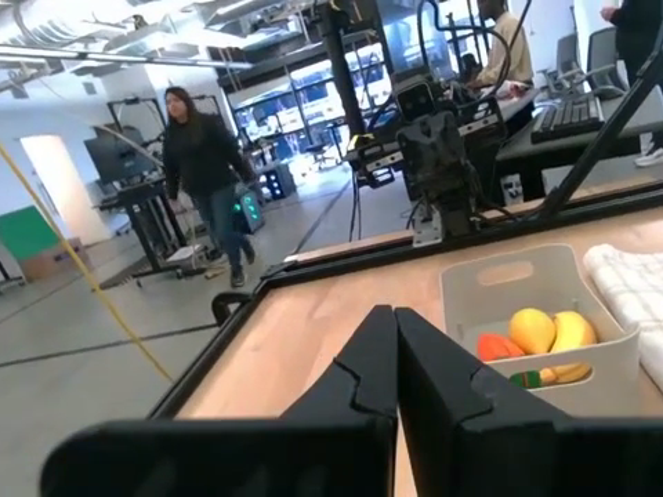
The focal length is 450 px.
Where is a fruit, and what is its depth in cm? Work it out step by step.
Position in the image: (533, 329)
Opposite edges: (518, 345), (547, 316)
Span in pixels = √((547 - 518)² + (345 - 316)²) = 41 px
Physical span ≈ 4.0 cm
Depth = focal length × physical span / span in pixels = 450 × 4.0 / 41 = 43.9 cm
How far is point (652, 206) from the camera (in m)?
0.684
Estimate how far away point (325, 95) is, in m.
5.016
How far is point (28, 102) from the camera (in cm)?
491.1
